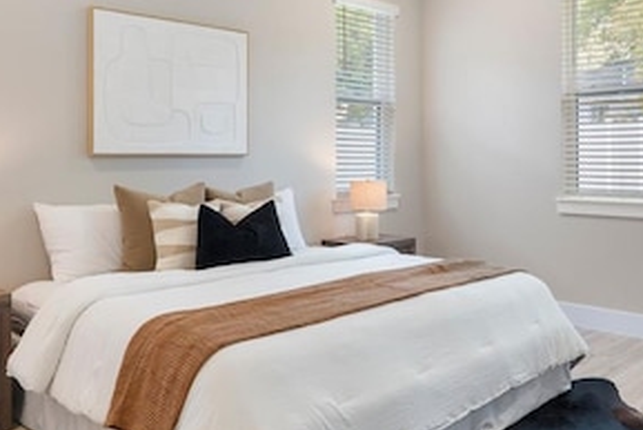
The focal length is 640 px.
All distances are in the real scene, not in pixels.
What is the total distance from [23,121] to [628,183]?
3.61 m

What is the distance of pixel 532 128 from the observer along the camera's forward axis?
181 inches

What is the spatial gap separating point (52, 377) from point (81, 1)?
2.03m

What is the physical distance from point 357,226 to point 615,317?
1.90m

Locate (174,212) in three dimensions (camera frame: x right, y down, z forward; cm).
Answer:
(-72, -2, 343)

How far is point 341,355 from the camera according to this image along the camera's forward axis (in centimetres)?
218

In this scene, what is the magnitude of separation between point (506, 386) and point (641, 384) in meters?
1.11

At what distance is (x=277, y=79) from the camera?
447cm

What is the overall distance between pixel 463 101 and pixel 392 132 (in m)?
0.63

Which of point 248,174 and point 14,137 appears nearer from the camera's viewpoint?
point 14,137

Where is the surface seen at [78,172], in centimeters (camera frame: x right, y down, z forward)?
(-127, -24, 369)

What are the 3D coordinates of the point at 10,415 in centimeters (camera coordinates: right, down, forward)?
(-134, 87, 311)

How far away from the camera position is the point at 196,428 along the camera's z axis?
197 cm

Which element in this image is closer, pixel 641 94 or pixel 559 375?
pixel 559 375

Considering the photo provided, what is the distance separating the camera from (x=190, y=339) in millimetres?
2161

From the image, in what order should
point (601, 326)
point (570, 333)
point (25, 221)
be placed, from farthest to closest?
point (601, 326) > point (25, 221) > point (570, 333)

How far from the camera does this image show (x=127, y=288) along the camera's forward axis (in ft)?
9.22

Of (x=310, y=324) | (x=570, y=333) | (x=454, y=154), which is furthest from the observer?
(x=454, y=154)

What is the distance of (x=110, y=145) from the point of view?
147 inches

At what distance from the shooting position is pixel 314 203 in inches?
186

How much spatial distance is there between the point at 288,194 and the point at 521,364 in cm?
188

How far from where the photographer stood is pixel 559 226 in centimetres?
446

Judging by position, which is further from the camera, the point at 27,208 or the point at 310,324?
the point at 27,208
